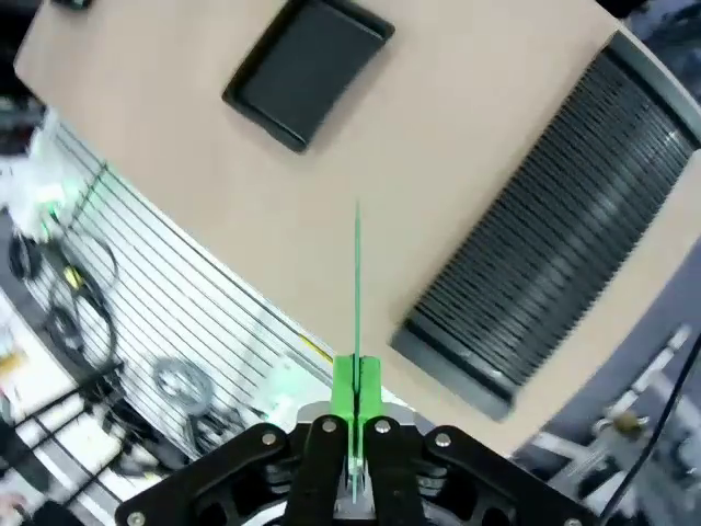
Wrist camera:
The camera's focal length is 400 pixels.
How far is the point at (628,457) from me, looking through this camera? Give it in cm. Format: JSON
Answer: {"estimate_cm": 108.4}
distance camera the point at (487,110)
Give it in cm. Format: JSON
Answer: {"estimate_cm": 42.0}
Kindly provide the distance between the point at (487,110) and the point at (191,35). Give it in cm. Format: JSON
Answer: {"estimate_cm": 42.3}
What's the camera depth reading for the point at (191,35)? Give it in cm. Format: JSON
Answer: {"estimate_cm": 46.0}
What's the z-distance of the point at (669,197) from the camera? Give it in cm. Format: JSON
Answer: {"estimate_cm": 38.7}
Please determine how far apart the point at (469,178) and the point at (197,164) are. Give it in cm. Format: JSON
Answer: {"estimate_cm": 36.1}
